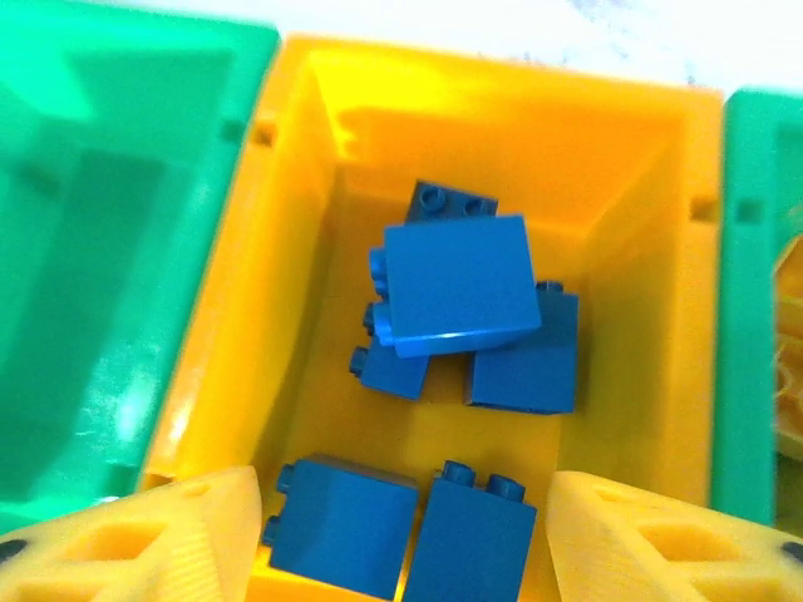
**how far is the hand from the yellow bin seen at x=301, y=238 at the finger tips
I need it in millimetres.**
approx. 90 mm

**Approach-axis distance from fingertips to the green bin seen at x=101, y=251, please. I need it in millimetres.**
approx. 122 mm

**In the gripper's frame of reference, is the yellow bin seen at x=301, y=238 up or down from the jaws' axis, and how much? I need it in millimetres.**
up by 26 mm

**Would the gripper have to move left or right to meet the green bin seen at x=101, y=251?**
left

